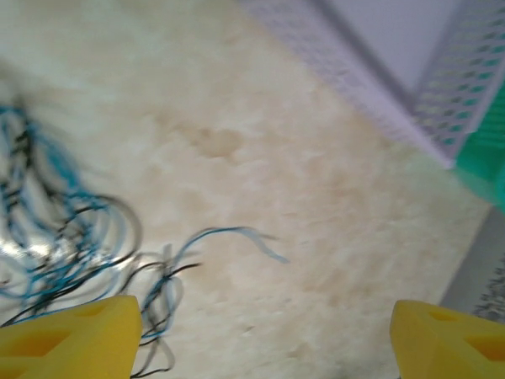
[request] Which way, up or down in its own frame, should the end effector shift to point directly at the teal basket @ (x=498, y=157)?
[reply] down
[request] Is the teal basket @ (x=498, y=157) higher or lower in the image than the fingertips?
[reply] higher
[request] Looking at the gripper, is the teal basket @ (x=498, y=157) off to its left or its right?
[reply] right
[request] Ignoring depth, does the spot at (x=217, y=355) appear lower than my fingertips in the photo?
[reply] yes
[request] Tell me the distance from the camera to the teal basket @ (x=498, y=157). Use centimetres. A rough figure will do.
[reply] 36
